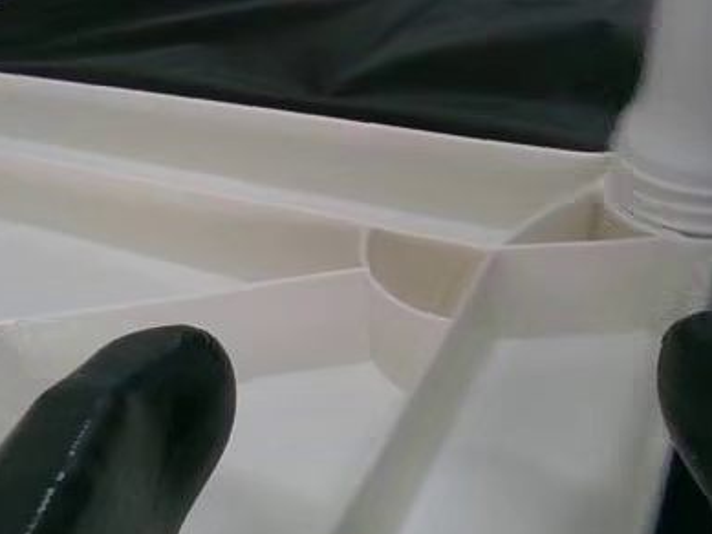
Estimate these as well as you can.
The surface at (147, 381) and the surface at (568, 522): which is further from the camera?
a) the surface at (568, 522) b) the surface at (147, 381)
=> a
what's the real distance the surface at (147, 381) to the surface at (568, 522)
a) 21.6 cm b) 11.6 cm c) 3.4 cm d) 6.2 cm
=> b
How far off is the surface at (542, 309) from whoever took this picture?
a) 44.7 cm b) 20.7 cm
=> b
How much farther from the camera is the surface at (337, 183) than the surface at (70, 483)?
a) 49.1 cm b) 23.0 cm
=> b
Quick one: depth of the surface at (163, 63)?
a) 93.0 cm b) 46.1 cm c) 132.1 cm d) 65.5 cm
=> b
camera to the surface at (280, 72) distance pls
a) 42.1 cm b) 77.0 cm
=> a
